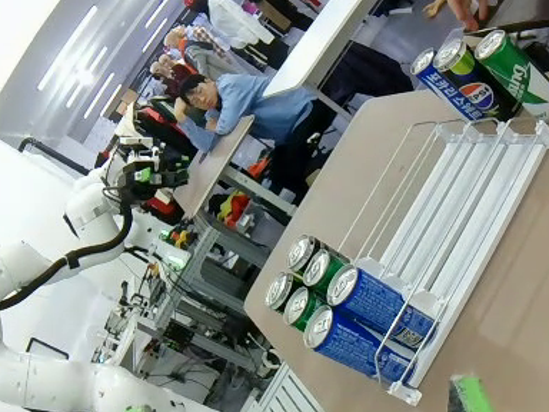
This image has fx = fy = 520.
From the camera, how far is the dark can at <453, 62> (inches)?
Approx. 25.8 in.
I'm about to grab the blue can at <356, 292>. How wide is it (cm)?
Approx. 5.0 cm.
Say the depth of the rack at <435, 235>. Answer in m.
Approx. 0.722 m.
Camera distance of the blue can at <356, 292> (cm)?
Approx. 55.9 cm.
